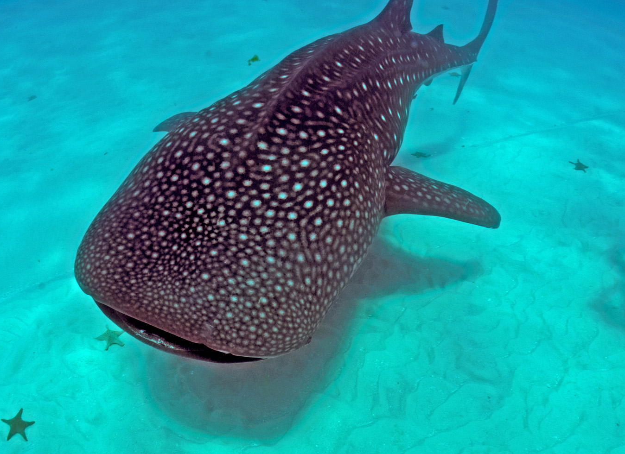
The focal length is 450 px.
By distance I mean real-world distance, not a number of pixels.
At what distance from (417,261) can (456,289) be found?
0.61 meters

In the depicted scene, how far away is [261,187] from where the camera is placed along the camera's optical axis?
3.17m

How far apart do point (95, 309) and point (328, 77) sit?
367 centimetres

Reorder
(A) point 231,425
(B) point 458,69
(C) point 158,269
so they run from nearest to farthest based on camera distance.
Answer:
(C) point 158,269, (A) point 231,425, (B) point 458,69

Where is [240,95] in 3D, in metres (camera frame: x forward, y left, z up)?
(3.93, 0.62, 1.16)

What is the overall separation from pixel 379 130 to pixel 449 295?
87.3 inches

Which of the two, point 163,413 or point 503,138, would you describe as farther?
point 503,138

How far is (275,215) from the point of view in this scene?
3124 millimetres

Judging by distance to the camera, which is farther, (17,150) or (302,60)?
(17,150)

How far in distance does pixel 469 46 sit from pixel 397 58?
9.44 ft

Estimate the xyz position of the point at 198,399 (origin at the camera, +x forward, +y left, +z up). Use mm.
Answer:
(4400, 1055, -1601)

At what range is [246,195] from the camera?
3.14 m

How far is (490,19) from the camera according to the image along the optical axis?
339 inches

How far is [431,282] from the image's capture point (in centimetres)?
547

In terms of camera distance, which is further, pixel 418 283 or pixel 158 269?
pixel 418 283

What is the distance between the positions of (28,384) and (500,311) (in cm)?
502

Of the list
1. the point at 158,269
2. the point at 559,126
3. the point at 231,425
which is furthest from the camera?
the point at 559,126

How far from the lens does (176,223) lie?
3.11m

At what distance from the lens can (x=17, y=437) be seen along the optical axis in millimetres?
4356

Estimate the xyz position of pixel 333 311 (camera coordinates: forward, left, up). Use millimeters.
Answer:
(5072, -242, -925)

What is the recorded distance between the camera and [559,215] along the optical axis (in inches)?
257

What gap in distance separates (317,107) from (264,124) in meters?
0.58

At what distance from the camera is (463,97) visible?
394 inches
